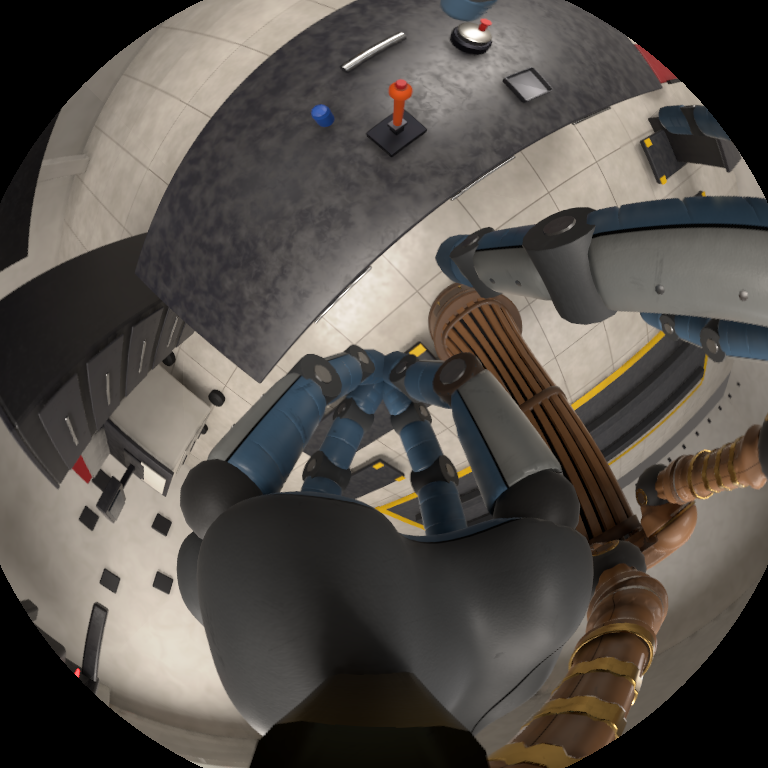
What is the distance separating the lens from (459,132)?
435 mm

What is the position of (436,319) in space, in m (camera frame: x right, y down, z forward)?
(0.320, -0.393, 1.503)

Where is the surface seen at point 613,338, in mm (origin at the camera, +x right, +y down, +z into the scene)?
(2167, -430, 1702)

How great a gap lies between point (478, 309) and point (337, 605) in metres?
1.488

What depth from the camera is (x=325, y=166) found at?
51.0 cm

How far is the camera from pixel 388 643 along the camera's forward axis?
20 millimetres

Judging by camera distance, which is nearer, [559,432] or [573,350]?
[559,432]

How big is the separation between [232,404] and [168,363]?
0.805 metres

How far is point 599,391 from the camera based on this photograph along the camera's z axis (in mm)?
2040

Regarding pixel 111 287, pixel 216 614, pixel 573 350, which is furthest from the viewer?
pixel 573 350

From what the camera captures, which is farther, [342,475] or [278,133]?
[278,133]

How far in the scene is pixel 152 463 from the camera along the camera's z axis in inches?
51.98

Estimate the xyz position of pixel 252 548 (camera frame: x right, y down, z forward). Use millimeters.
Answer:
(-17, 21, 25)

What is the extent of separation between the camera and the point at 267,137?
432 millimetres

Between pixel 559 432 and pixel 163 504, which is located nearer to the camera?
pixel 559 432

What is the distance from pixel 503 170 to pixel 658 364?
289.1 centimetres

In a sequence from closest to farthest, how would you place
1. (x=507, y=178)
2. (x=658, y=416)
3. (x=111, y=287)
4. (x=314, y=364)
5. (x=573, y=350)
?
(x=314, y=364), (x=111, y=287), (x=507, y=178), (x=573, y=350), (x=658, y=416)

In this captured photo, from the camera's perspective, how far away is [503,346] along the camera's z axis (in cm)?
124.3

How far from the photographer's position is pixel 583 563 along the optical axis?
30 millimetres

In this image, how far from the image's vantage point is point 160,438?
1463mm

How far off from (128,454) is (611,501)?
9.310 ft

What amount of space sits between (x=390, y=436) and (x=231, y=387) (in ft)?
5.267

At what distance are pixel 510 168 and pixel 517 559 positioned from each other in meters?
1.878
